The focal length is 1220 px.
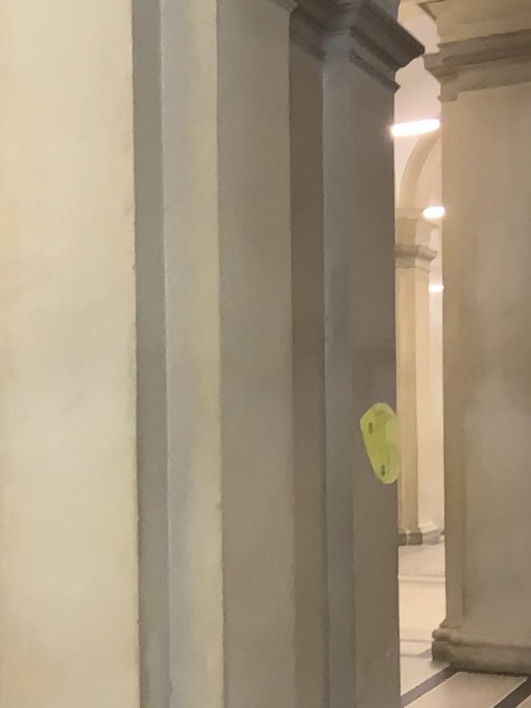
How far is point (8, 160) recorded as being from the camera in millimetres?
3724

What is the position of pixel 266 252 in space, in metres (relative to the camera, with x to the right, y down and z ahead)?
(0.00, -0.32, 3.93)

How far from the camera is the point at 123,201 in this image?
353cm

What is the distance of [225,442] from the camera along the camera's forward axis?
12.2 feet

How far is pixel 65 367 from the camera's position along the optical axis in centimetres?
358

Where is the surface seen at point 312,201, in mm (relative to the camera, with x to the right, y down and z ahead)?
(165, -541, 4378)

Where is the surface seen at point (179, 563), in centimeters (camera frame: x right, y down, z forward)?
(-25, 62, 358)

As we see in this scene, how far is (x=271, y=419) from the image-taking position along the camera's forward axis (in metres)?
3.89

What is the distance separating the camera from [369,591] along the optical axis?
4650mm

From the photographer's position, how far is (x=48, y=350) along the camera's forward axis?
361 centimetres

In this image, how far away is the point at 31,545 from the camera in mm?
3600

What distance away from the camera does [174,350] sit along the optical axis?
11.8ft
